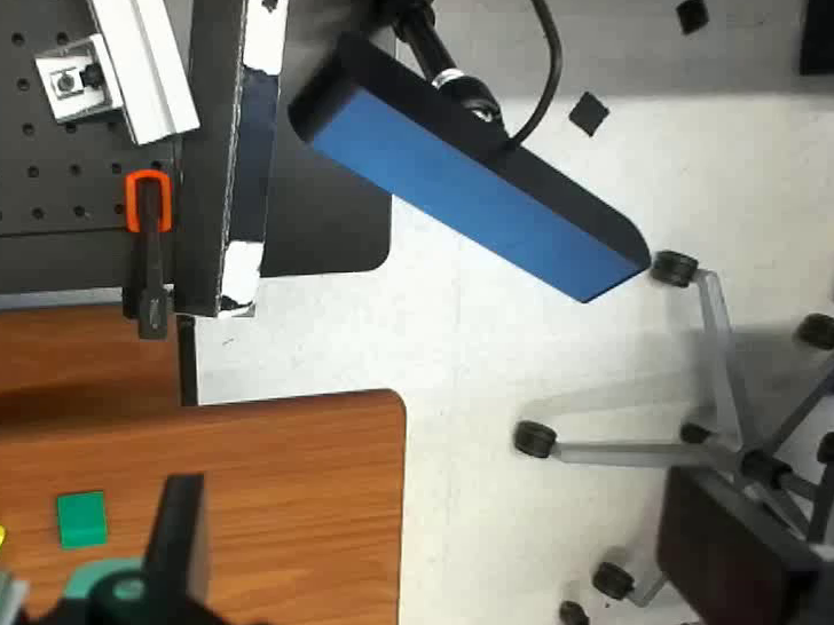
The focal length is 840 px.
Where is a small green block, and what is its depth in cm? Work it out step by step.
Pixel: (79, 507)
Endpoints: (78, 493), (84, 547)
Size in pixels = sqrt((84 - 78)^2 + (547 - 493)^2) = 54 px
Actual size ≈ 3.7 cm
Depth = focal length * actual size / size in pixels = 840 * 3.7 / 54 = 57.6 cm
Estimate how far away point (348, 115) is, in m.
0.29
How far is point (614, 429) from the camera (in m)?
1.49
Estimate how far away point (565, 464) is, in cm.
148.7
